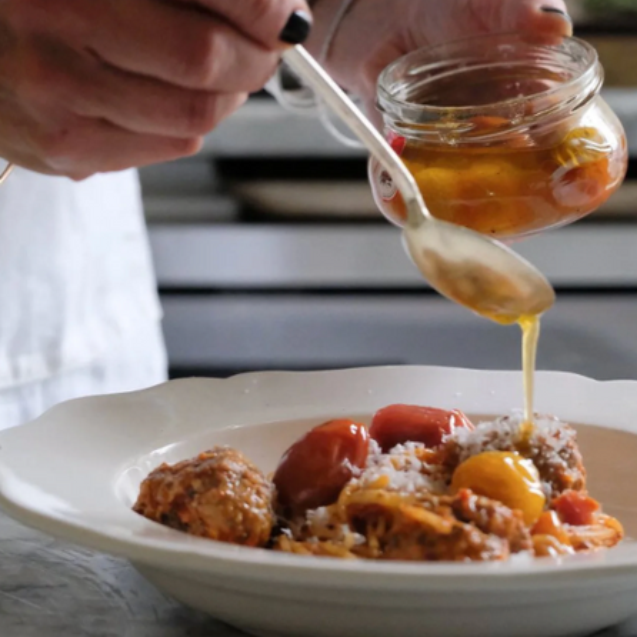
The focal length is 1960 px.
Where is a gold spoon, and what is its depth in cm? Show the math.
Location: (434, 237)
Edge pixels: (286, 52), (520, 314)
Apparent size = √((520 - 286)² + (314 - 52)²) = 351 px
Actual size ≈ 11.3 cm
Depth = focal length × actual size / apparent size = 1960 × 11.3 / 351 = 63.1 cm
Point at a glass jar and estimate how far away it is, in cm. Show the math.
Location: (500, 134)
Edge pixels: (383, 120), (626, 146)
Apparent size = √((626 - 383)² + (146 - 120)²) = 244 px
Actual size ≈ 8.4 cm
Depth = focal length × actual size / apparent size = 1960 × 8.4 / 244 = 67.5 cm
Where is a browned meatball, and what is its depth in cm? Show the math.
Location: (212, 497)
Edge pixels: (140, 487), (272, 507)
Apparent size = √((272 - 140)² + (507 - 487)²) = 134 px
Actual size ≈ 4.0 cm
Depth = focal length × actual size / apparent size = 1960 × 4.0 / 134 = 58.5 cm
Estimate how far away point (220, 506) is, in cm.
57.9
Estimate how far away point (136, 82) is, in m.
0.650
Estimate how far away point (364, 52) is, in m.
0.844
